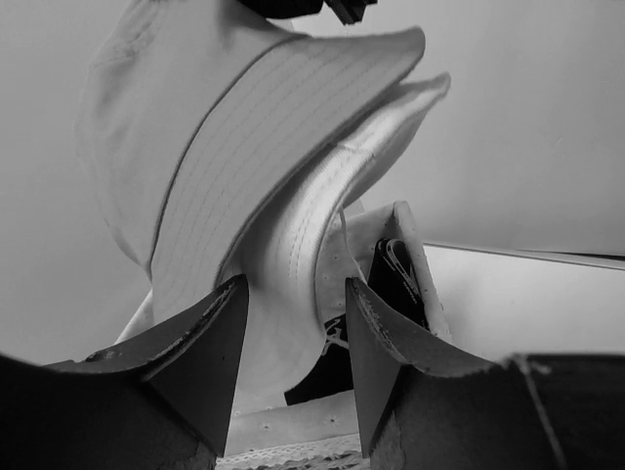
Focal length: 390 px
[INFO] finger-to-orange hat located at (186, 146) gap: 3 in
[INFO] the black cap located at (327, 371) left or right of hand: Right
